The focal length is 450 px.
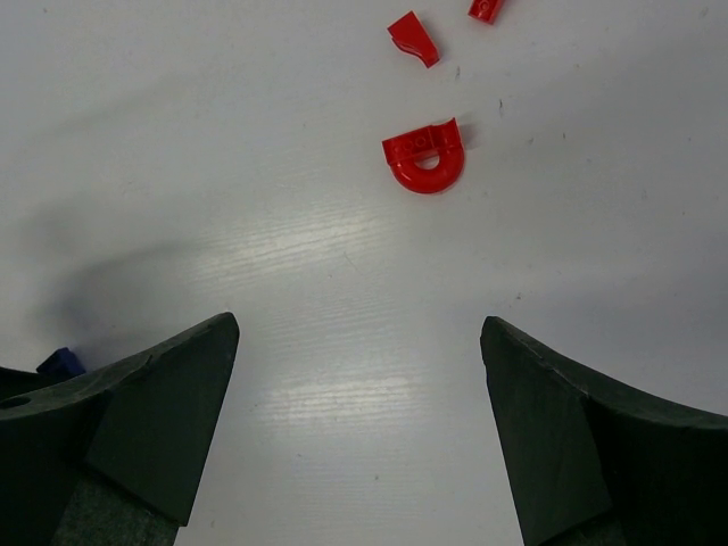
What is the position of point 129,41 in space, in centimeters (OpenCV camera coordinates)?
(-19.3, -18.1, 35.0)

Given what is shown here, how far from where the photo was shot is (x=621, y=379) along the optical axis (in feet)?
0.91

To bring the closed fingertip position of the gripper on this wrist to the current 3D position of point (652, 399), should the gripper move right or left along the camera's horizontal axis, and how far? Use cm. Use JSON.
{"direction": "right", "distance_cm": 5.6}

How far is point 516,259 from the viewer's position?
0.29 metres

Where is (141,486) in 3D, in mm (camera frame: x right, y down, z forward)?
(-48, 45, 92)

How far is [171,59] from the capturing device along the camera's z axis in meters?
0.34

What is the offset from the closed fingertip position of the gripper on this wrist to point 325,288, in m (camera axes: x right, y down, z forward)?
(-0.029, -0.006, 0.172)

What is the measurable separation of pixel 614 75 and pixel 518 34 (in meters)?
0.06

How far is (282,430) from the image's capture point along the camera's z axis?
13.22 inches

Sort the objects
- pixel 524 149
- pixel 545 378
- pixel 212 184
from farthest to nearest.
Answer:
pixel 212 184, pixel 524 149, pixel 545 378

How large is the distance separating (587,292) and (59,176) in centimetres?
42.1

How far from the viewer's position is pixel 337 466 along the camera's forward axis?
1.072 ft

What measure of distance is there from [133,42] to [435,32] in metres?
0.24

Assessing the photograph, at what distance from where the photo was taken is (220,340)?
0.446 feet

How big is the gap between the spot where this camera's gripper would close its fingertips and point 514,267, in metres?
0.17

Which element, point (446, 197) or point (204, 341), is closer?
point (204, 341)

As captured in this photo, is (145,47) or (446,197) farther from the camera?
(145,47)

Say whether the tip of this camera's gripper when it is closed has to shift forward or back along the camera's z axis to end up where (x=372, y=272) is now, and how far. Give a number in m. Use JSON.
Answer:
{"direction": "forward", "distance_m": 0.163}

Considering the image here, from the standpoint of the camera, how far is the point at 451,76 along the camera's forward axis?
0.29 metres

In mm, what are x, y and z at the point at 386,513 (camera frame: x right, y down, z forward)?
(9, 175, 320)

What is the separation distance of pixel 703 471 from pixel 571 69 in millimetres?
282

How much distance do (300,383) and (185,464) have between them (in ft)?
0.72

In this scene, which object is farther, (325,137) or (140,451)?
(325,137)

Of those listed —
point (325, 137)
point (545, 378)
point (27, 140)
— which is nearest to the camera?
point (545, 378)

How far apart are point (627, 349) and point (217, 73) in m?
0.34

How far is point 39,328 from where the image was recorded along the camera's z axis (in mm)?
387

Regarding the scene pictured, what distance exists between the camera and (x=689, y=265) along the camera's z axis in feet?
0.87
